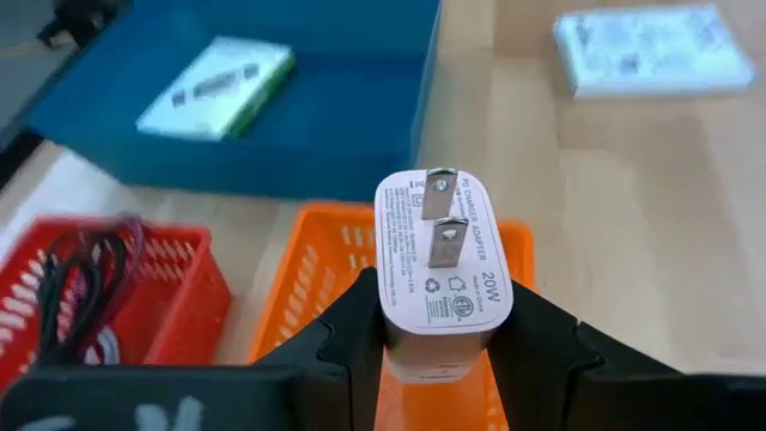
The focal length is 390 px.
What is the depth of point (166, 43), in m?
0.343
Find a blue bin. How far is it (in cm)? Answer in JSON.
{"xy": [330, 137], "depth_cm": 30.0}
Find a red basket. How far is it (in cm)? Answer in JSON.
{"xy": [165, 325], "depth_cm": 17.2}
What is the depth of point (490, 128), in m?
0.286
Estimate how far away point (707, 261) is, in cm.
21.5
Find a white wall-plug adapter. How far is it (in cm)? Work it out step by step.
Position in the image: (445, 289)
Opposite edges: (379, 282), (507, 266)
Apparent span = √((507 − 379)² + (282 − 266)²) = 129 px
True span ≈ 2.7 cm
Distance = focal length × true span / apparent span = 390 × 2.7 / 129 = 8.2 cm
